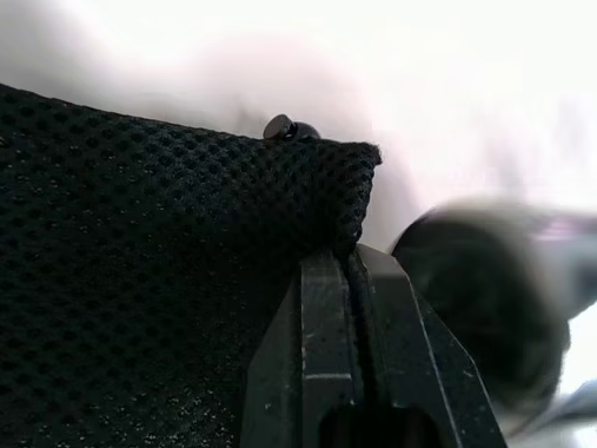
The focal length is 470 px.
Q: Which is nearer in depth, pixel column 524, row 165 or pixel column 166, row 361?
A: pixel column 166, row 361
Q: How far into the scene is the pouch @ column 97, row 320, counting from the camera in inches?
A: about 3.8 inches
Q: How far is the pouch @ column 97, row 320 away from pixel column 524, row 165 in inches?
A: about 10.0 inches
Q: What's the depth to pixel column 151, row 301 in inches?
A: about 3.9 inches
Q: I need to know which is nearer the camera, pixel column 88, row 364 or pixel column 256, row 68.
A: pixel column 88, row 364
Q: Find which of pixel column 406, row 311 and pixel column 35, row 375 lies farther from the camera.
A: pixel column 35, row 375
